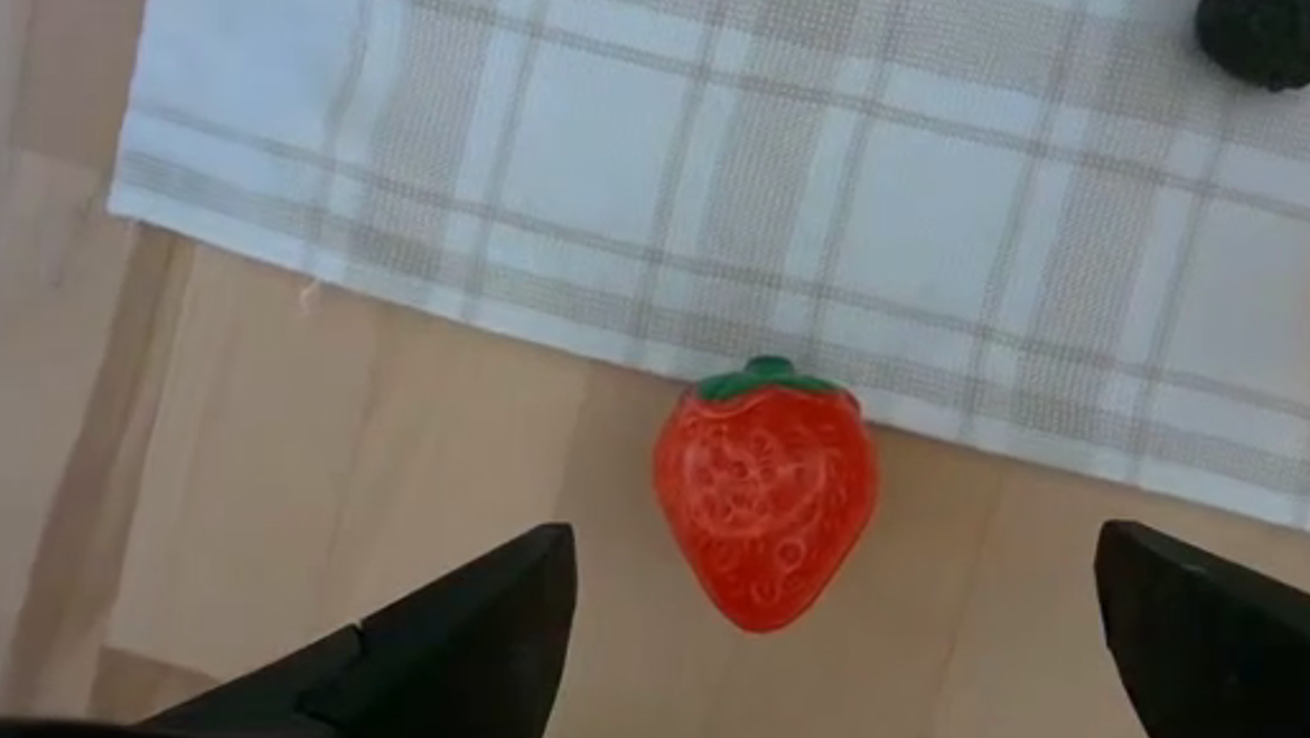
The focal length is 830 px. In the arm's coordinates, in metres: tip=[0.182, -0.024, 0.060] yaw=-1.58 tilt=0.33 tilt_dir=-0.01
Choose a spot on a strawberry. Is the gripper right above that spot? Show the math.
Strawberry: at (764, 451)
Going straight down, the gripper lands at: (800, 528)
Error right in the picture ≈ -0.006 m
Error up in the picture ≈ 0.013 m
Picture right, in the arm's axes = (cos(yaw), sin(yaw)) = (cos(-1.58), sin(-1.58)) = (-0.009, -1.000)
Picture up, in the arm's axes = (-sin(yaw), cos(yaw)) = (1.000, -0.009)
Move = error right × picture right + error up × picture up = -0.006 × (-0.009, -1.000) + 0.013 × (1.000, -0.009) = (0.013, 0.006) m
New position = tip + move = (0.182, -0.024) + (0.013, 0.006) = (0.195, -0.018) m
Length of the move = √(0.013² + 0.006²) = 0.014 m
Lined up (within 0.02 m)? 0.014 < 0.02, so yes
